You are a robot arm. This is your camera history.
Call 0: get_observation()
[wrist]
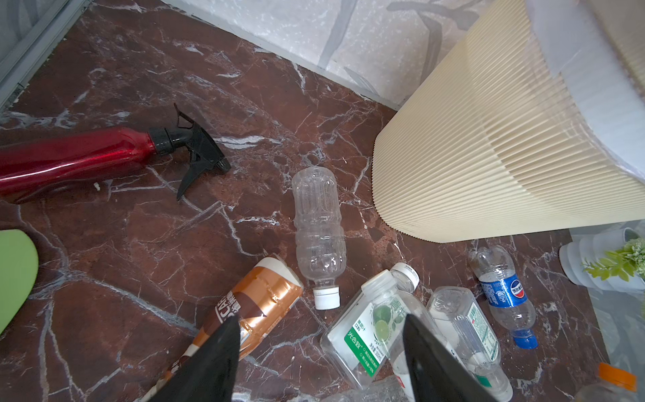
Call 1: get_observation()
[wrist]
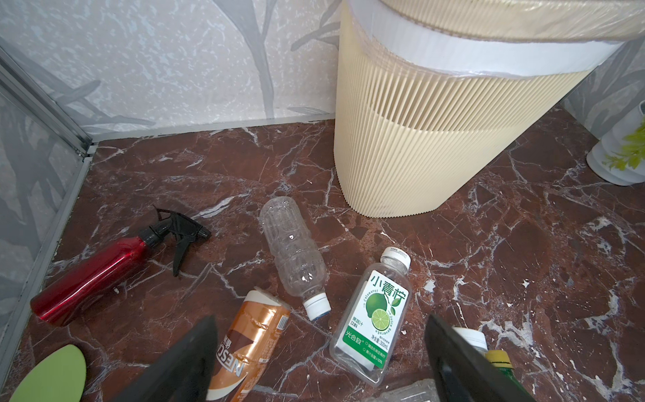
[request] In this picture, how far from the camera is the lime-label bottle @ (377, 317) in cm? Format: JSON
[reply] {"estimate_cm": 28.3}
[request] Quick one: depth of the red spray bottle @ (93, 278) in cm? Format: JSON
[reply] {"estimate_cm": 28.4}
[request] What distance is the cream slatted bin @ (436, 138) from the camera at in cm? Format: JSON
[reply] {"estimate_cm": 23.5}
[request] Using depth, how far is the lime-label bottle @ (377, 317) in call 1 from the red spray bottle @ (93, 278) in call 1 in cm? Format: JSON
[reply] {"estimate_cm": 35.9}
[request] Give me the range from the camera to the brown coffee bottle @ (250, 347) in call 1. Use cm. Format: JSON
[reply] {"estimate_cm": 24.3}
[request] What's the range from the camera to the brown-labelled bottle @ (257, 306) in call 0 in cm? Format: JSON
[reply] {"estimate_cm": 21.8}
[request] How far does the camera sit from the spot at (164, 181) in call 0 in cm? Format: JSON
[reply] {"estimate_cm": 27.2}
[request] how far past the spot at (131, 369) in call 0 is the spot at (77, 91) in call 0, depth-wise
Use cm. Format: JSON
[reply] {"estimate_cm": 5.1}
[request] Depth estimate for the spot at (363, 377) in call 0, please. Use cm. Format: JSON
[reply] {"estimate_cm": 25.6}
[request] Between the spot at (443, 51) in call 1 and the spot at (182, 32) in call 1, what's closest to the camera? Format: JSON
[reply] {"estimate": "spot at (443, 51) in call 1"}
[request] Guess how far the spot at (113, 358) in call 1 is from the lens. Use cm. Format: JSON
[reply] {"estimate_cm": 27.7}
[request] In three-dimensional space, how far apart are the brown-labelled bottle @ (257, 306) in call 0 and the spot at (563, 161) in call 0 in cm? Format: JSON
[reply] {"estimate_cm": 28.6}
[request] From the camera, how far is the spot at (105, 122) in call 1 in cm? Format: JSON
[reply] {"estimate_cm": 45.8}
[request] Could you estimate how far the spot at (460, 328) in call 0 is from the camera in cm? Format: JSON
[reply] {"estimate_cm": 31.2}
